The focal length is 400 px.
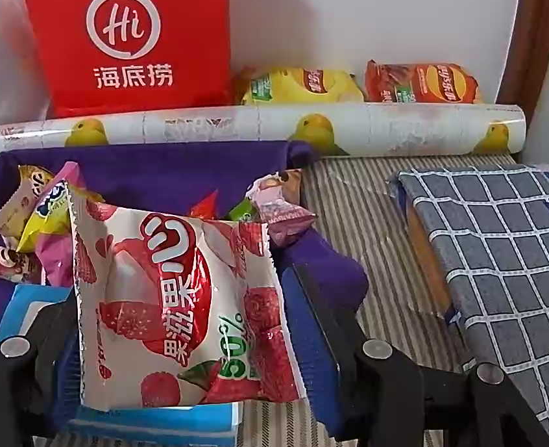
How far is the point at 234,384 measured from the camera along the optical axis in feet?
0.34

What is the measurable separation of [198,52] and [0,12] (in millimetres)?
259

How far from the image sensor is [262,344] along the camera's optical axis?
4.54 inches

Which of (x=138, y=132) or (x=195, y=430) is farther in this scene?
(x=138, y=132)

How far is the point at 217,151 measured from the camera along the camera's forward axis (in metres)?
0.41

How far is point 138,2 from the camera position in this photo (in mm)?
350

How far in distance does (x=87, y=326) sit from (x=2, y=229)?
26.5cm

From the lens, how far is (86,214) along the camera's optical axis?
0.10m

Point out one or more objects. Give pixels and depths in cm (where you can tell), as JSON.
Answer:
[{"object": "yellow crisp bag", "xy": [296, 86], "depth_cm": 48.1}, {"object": "folded grey checked cloth", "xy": [534, 284]}]

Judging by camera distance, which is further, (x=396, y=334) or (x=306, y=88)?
(x=306, y=88)

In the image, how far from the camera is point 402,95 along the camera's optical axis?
501 millimetres

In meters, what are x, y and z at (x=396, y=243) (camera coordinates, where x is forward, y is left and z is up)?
(0.370, -0.117, -0.021)

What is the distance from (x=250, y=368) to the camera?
0.11 metres

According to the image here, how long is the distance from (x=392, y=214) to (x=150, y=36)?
0.32 m

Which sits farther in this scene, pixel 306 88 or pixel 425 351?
pixel 306 88

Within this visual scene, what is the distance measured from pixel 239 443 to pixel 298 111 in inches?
12.73

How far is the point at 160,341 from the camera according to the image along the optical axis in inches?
3.82

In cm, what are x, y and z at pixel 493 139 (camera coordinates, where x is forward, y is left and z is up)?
(44.5, -28.1, 9.3)
